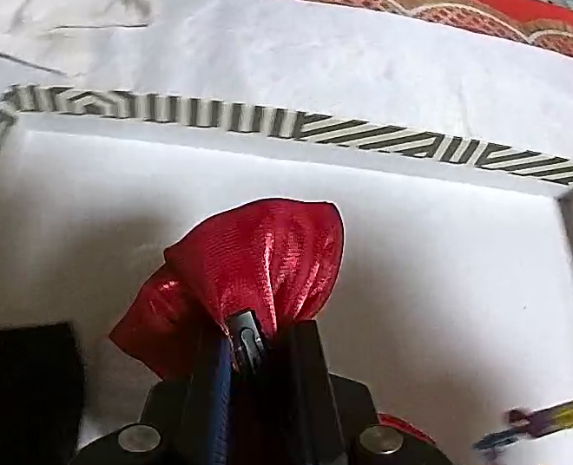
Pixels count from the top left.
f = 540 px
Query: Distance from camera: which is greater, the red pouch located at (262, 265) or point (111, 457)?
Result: red pouch located at (262, 265)
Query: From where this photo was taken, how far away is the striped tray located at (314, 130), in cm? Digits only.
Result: 25.8
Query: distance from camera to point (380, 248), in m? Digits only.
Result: 0.261
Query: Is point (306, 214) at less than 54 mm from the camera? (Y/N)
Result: N.
